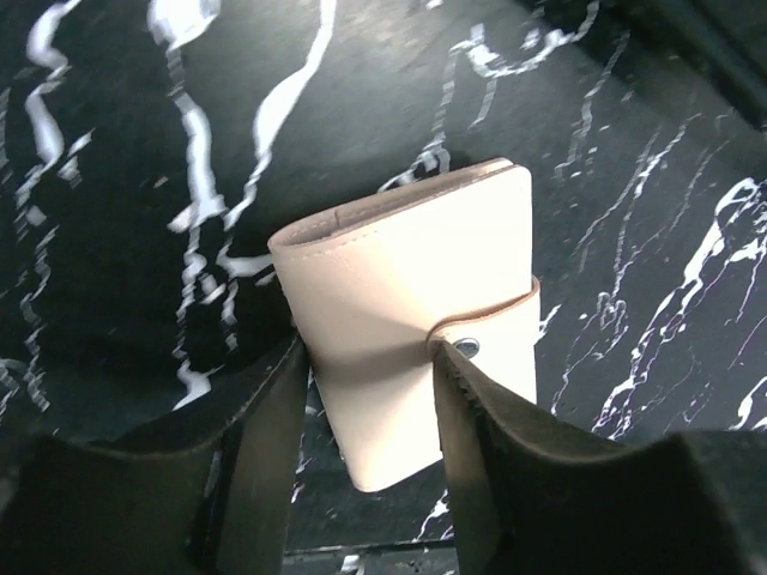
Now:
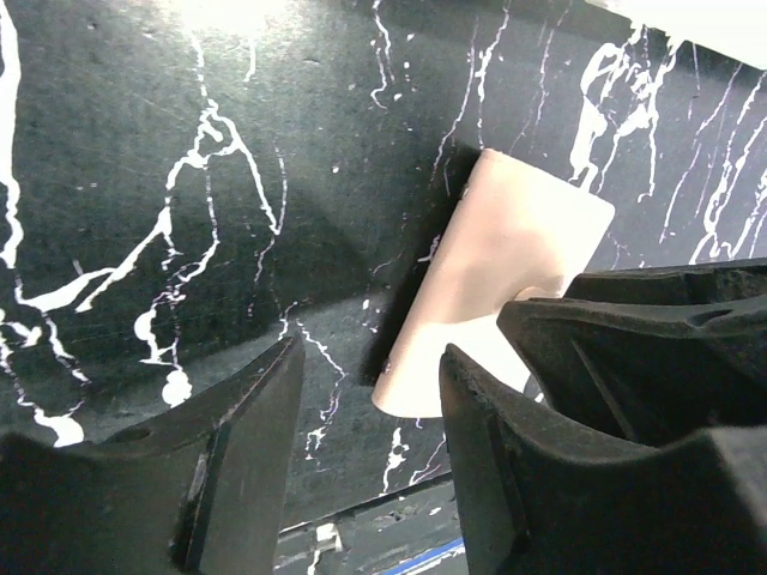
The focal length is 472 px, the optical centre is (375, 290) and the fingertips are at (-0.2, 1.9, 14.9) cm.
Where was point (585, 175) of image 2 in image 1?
[691, 287]
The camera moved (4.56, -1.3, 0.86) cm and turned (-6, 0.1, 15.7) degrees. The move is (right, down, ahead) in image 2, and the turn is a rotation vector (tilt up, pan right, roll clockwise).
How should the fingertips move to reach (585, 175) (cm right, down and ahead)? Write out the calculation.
Match in image 1: (691, 287)
Lens distortion: small
Without the rotation = (691, 287) rotated by (6, -0.1, -15.7) degrees = (675, 151)
Parallax in x = 675 - 585 = 90 px
Pixels from centre = 675 - 375 = 300 px
Depth = (focal length · move right - pixels from centre · move ahead) / parallax = (472 · 4.56 - 300 · 0.86) / 90 = (2152.32 - 258) / 90 = 1894.32 / 90 = 21.0 cm
Right of the camera = (x - centre x) · depth / focal length = (585 - 375) · 21.0 / 472 = 9.3 cm
Down from the camera = (y - centre y) · depth / focal length = (175 - 290) · 21.0 / 472 = -5.1 cm
From the fingertips = (right, down, depth) - fingertips = (9.3, -5.1, 21.0) - (-0.2, 1.9, 14.9) = (9.5, -7.0, 6.1) cm
Between the fingers? no
